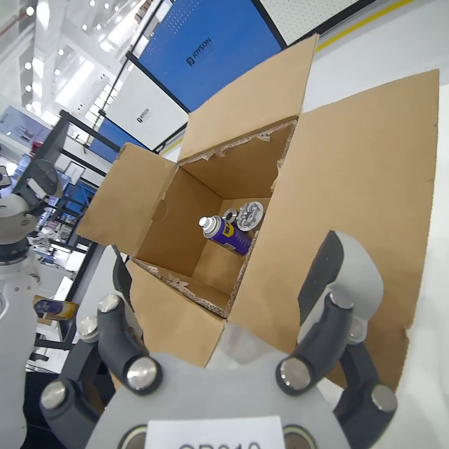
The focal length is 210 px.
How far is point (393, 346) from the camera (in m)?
0.111
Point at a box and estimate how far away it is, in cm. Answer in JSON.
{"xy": [358, 169], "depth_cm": 16.0}
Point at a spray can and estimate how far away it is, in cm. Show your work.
Position in the image: (216, 229)
Edges: (219, 244), (230, 223)
Apparent size = √((230 − 219)² + (244 − 223)²) = 24 px
Real size ≈ 4.1 cm
Depth = focal length × real size / apparent size = 210 × 4.1 / 24 = 35.9 cm
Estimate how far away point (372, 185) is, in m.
0.148
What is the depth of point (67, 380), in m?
0.063
